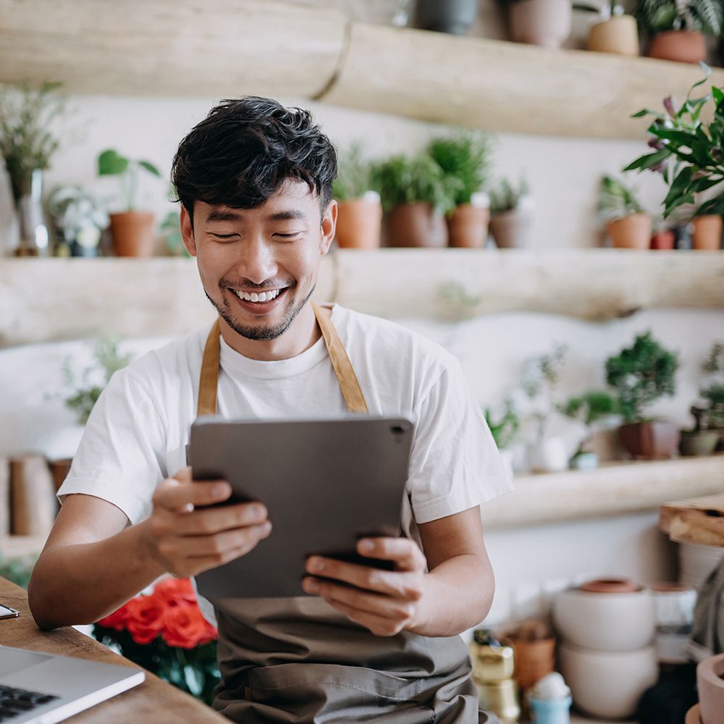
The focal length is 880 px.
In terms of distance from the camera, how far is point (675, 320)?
13.3 feet

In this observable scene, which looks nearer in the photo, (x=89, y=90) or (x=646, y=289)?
(x=89, y=90)

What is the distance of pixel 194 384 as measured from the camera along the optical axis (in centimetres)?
159

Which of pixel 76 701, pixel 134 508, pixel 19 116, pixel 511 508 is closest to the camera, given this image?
pixel 76 701

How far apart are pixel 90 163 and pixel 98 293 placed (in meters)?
0.51

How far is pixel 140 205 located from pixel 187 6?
688 mm

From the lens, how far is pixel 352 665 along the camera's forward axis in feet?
4.61

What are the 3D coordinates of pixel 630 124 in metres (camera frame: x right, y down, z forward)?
(1.13, -1.00, 3.69)

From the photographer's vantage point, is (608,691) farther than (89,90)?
Yes

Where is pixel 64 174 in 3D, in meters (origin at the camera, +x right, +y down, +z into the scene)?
(-0.98, -0.62, 2.88)

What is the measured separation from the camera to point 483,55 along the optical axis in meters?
3.23

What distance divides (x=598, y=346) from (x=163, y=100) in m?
2.09

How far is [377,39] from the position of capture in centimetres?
302

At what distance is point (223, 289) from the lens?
1.51m

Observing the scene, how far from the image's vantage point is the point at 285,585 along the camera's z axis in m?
1.15

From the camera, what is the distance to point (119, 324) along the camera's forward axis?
8.91 ft

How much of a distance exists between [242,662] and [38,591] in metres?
0.37

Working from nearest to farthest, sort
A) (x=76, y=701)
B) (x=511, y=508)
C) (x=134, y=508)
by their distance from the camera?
(x=76, y=701) < (x=134, y=508) < (x=511, y=508)

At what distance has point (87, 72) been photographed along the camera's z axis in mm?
2664

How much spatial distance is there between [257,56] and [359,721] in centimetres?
214

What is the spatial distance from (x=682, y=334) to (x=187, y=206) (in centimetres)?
310

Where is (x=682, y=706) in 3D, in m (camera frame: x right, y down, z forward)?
(1.17, 1.26, 3.19)

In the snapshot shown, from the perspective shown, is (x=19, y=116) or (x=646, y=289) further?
(x=646, y=289)
